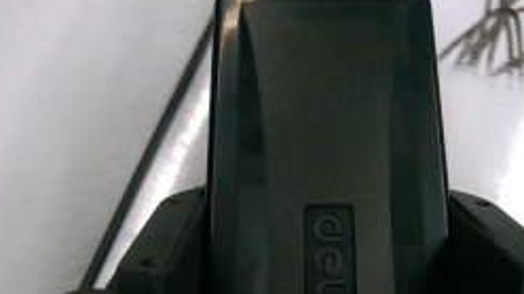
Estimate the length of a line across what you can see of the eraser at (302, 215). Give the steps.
Real size ≈ 4.2 cm
Endpoints: (210, 215), (444, 215)
Size in the image = 444 − 210 = 234 px
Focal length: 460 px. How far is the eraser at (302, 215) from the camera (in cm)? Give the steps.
Distance from the camera = focal length × real size / size in the image = 460 × 4.2 / 234 = 8.3 cm
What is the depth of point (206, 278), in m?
0.081
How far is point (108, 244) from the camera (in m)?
0.124
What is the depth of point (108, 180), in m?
0.131
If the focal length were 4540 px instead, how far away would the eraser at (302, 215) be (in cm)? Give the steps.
Distance from the camera = focal length × real size / size in the image = 4540 × 4.2 / 234 = 81.5 cm
